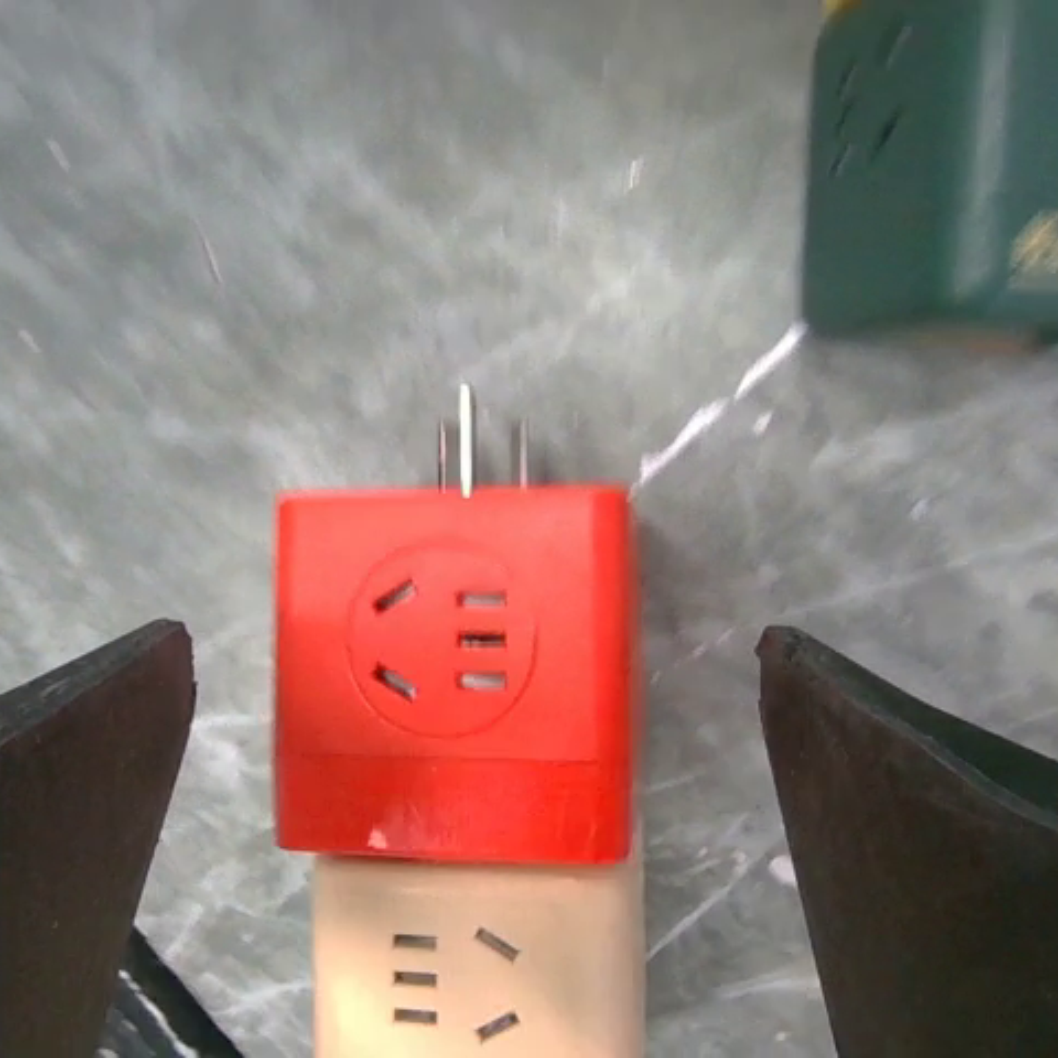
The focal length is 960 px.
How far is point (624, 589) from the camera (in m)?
0.152
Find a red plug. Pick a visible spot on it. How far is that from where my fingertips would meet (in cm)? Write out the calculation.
Where the fingertips would meet: at (471, 645), depth: about 14.9 cm
Red plug: at (455, 589), depth: about 15.2 cm
Forward = object depth - fingertip depth = 15.2 - 14.9 = 0.3 cm
Right of the fingertips: about -0.3 cm
Down from the fingertips: about -0.8 cm
Total distance = sqrt(forward^2 + right^2 + down^2) = sqrt(0.3^2 + (-0.3)^2 + (-0.8)^2) = 0.9 cm
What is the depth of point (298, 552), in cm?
15.7
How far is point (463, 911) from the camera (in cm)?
16.0
